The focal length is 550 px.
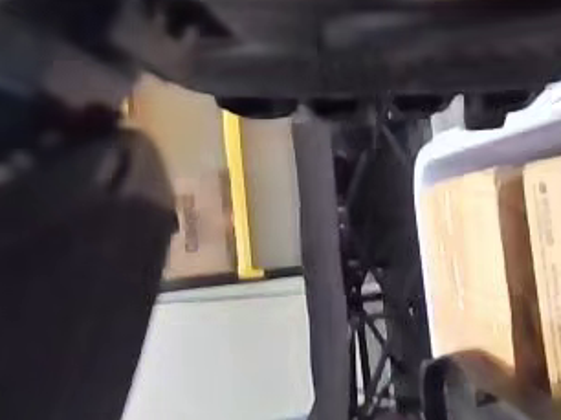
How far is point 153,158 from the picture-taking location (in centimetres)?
6.7

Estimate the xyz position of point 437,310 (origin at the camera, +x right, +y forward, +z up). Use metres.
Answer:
(0.133, 0.456, -0.086)

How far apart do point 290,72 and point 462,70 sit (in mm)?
23

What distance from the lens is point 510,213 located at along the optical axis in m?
0.360

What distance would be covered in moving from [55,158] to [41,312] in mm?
16

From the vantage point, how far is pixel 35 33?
5.9cm

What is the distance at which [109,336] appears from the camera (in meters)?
0.065

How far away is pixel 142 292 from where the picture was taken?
68 mm

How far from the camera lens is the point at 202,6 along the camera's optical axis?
0.057 meters

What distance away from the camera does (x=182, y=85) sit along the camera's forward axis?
73mm

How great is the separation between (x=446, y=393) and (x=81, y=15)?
0.410 m

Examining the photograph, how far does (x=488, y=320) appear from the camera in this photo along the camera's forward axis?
38.9 centimetres

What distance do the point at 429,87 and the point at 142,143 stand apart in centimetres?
3.9

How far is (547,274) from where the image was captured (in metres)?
0.328

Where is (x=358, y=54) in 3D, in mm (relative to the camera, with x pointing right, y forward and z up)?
(9, 65, 18)

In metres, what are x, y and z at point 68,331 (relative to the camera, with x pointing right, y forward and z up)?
(-0.022, 0.061, -0.013)
